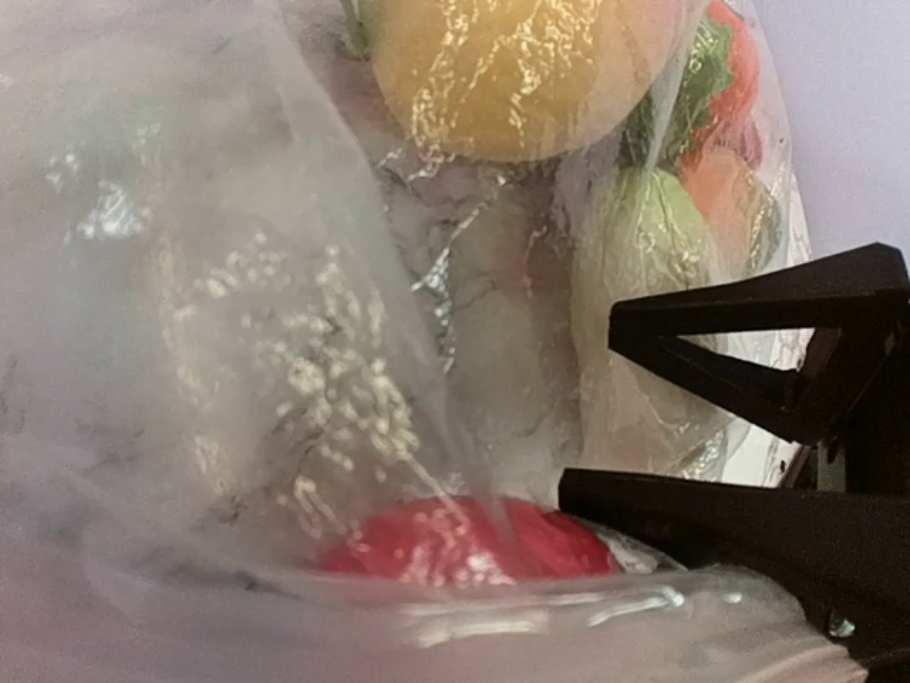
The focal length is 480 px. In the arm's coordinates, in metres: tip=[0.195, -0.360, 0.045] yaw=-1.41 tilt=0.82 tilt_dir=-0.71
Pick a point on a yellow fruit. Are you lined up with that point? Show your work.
Yellow fruit: at (488, 78)
Going straight down, the gripper lands at: (383, 555)
Offset right in the picture ≈ -0.004 m
Offset up in the picture ≈ 0.109 m
Picture right, in the arm's axes = (cos(yaw), sin(yaw)) = (cos(-1.41), sin(-1.41)) = (0.160, -0.987)
Picture up, in the arm's axes = (-sin(yaw), cos(yaw)) = (0.987, 0.160)
Move = offset right × picture right + offset up × picture up = -0.004 × (0.160, -0.987) + 0.109 × (0.987, 0.160) = (0.107, 0.021) m
New position = tip + move = (0.195, -0.360) + (0.107, 0.021) = (0.302, -0.339) m
Distance to move = √(0.107² + 0.021²) = 0.109 m
Lined up (within 0.02 m)? 0.109 ≥ 0.02, so no
